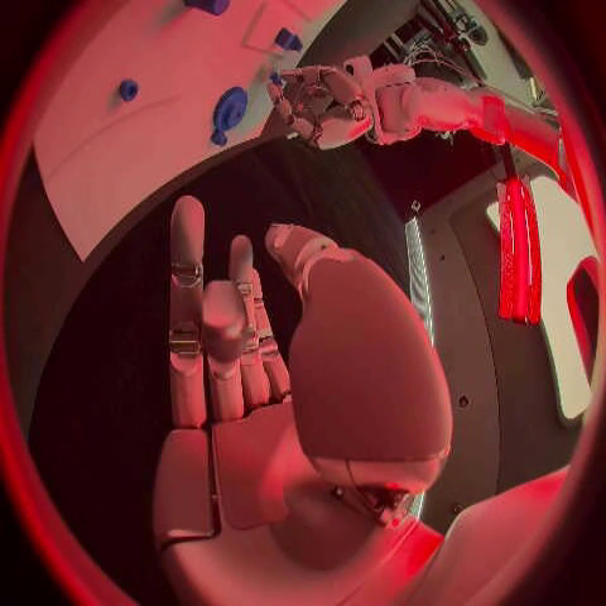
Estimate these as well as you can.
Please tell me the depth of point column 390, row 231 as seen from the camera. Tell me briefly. The depth of point column 390, row 231 is 1742 millimetres.
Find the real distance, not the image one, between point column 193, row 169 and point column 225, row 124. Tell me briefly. Point column 193, row 169 and point column 225, row 124 sit about 82 millimetres from each other.
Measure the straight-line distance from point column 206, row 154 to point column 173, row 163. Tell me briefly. Point column 206, row 154 and point column 173, row 163 are 71 millimetres apart.
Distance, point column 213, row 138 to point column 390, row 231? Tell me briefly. Measured in 3D, the distance from point column 213, row 138 to point column 390, row 231 is 2003 millimetres.
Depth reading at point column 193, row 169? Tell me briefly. The z-distance from the camera to point column 193, row 169 is 220 millimetres.
